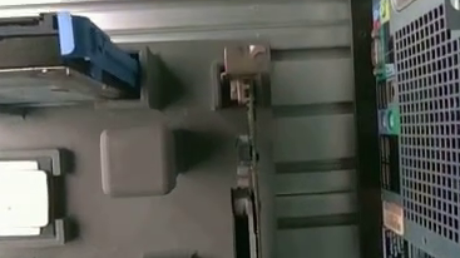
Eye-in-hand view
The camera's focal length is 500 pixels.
required jaw opening for the grey block at x=138, y=153 (centimeters)	3
the grey block at x=138, y=153 depth value (centimeters)	20
